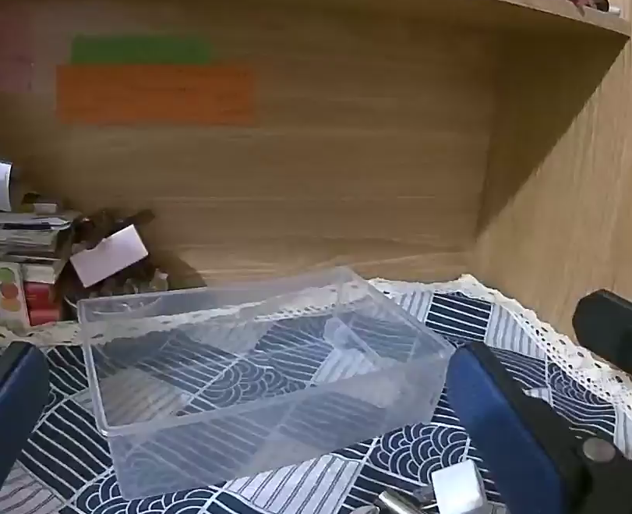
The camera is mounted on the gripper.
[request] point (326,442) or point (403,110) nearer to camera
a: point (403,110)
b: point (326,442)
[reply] b
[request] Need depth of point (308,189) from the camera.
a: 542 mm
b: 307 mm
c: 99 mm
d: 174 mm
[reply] a
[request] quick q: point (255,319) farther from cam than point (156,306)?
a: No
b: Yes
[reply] b
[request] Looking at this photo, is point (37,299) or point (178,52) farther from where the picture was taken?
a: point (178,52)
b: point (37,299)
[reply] a
